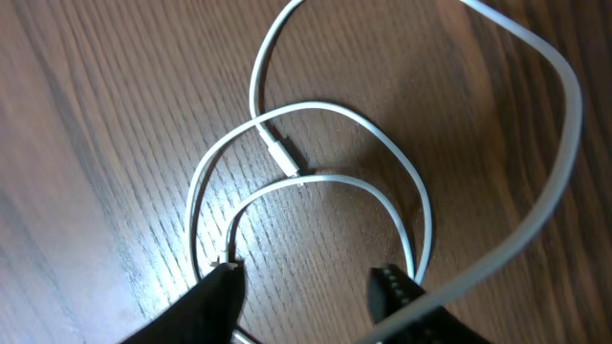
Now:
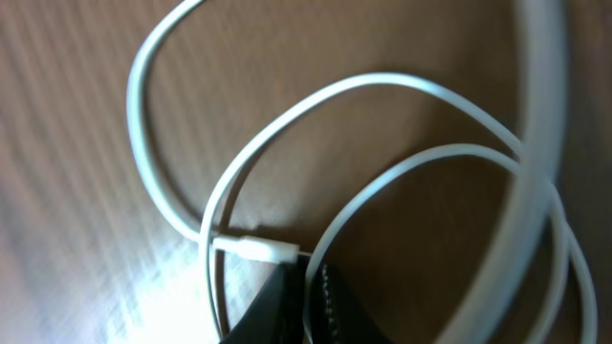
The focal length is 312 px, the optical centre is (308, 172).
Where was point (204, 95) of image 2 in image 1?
out of view
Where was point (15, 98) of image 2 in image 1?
out of view
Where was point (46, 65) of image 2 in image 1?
out of view
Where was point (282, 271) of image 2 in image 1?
on the gripper
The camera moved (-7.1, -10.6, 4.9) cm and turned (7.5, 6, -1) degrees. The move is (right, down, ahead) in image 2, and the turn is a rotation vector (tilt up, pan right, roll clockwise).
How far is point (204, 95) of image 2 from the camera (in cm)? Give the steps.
Match in image 1: out of view, so can't triangulate
Estimated depth ≈ 10.3 cm
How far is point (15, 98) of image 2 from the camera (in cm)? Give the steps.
Match in image 1: out of view, so can't triangulate
Estimated depth ≈ 10.5 cm
